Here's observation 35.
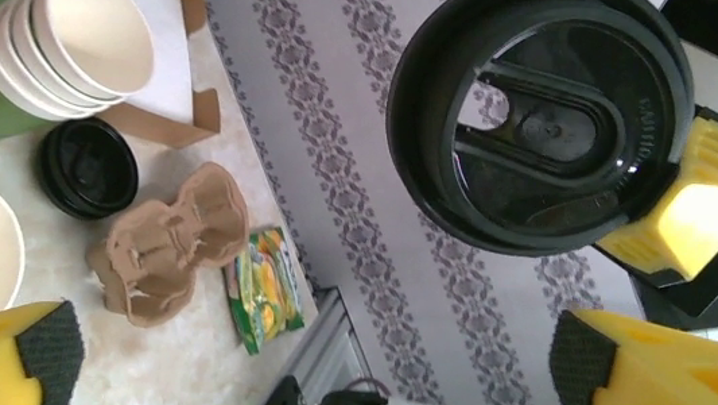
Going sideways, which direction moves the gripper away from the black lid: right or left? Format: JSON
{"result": "right"}
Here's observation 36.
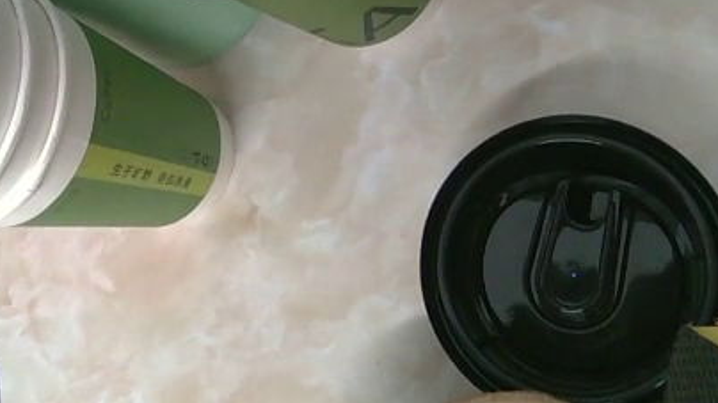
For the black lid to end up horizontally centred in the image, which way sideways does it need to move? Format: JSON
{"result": "left"}
